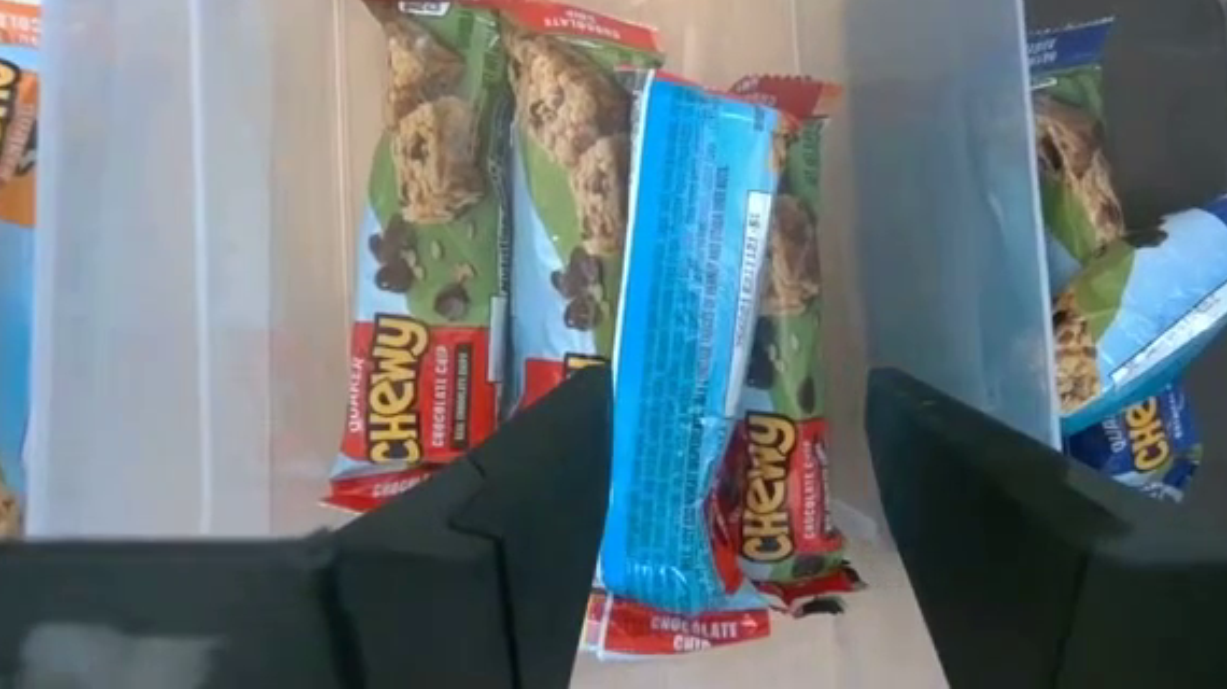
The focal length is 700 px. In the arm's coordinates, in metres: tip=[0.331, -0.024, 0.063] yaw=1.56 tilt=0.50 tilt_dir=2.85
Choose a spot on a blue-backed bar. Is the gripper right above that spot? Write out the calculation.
Blue-backed bar: pixel (685, 345)
Where the gripper would land: (699, 413)
Error right in the image ≈ -0.003 m
Error up in the image ≈ 0.014 m
Image right, in the arm's axes = (cos(yaw), sin(yaw)) = (cos(1.56), sin(1.56)) = (0.011, 1.000)
Image up, in the arm's axes = (-sin(yaw), cos(yaw)) = (-1.000, 0.011)
Move = error right × image right + error up × image up = -0.003 × (0.011, 1.000) + 0.014 × (-1.000, 0.011) = (-0.014, -0.003) m
New position = tip + move = (0.331, -0.024) + (-0.014, -0.003) = (0.317, -0.027) m
Distance to move = √((-0.014)² + (-0.003)²) = 0.014 m
Lined up (within 0.02 m)? 0.014 < 0.02, so yes
